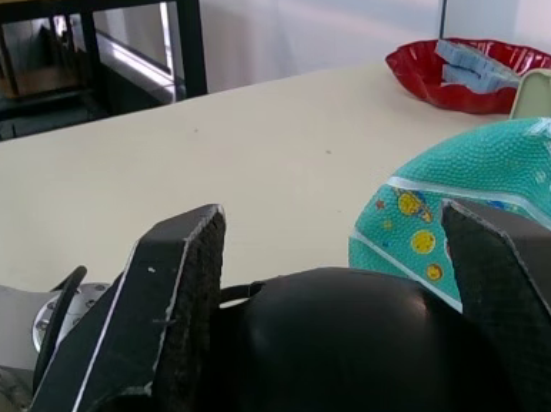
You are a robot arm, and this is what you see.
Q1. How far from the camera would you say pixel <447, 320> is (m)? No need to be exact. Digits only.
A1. 0.08

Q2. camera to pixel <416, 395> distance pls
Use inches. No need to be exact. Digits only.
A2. 3

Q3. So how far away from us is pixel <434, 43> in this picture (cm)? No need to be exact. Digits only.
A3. 80

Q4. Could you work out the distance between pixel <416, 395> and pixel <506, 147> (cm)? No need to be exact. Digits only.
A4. 22

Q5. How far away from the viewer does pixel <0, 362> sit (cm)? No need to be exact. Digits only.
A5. 22

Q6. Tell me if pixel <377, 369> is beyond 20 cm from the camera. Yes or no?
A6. no

